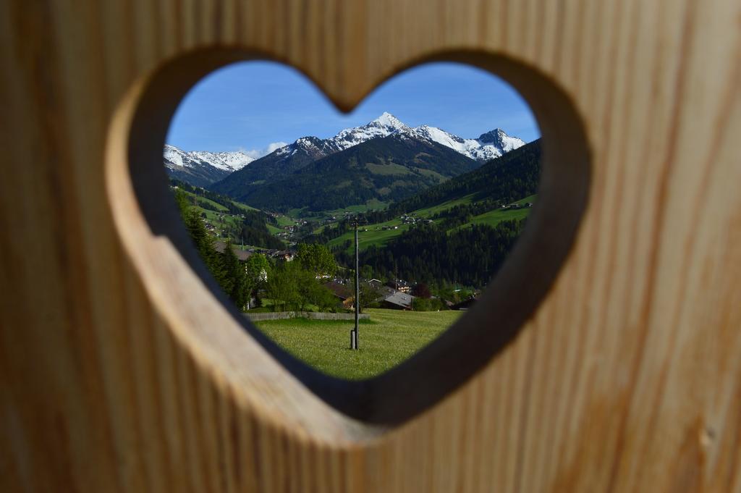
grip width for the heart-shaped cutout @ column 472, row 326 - 0.10 m
